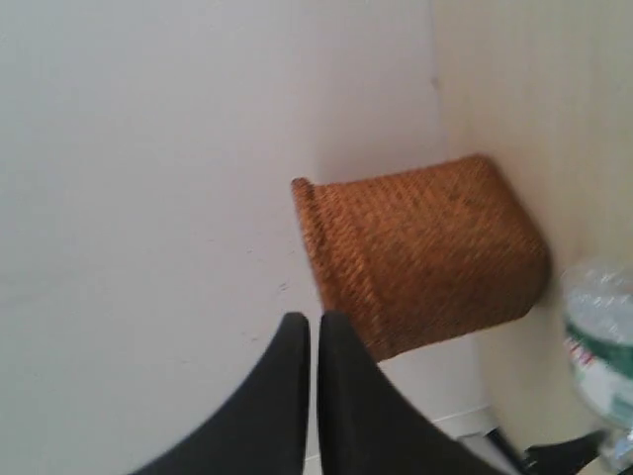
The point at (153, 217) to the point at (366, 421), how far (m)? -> 0.70 meters.
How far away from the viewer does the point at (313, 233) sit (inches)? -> 20 inches.
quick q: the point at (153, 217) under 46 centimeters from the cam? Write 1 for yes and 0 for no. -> 0
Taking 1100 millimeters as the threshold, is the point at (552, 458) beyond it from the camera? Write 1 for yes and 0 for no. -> 0
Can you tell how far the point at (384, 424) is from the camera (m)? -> 0.07 meters.
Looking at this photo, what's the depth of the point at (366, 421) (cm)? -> 7 centimeters.
